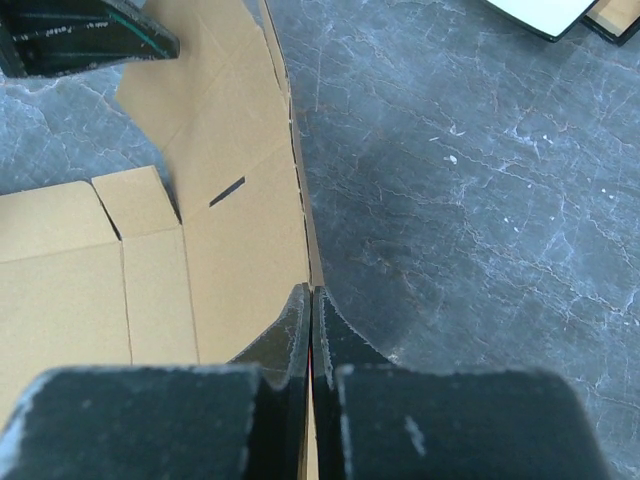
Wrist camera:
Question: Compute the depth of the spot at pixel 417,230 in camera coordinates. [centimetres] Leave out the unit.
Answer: 31.7

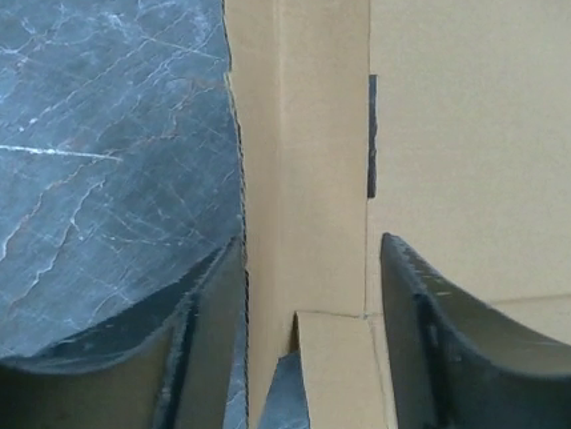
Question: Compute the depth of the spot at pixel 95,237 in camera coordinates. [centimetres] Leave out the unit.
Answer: 26.4

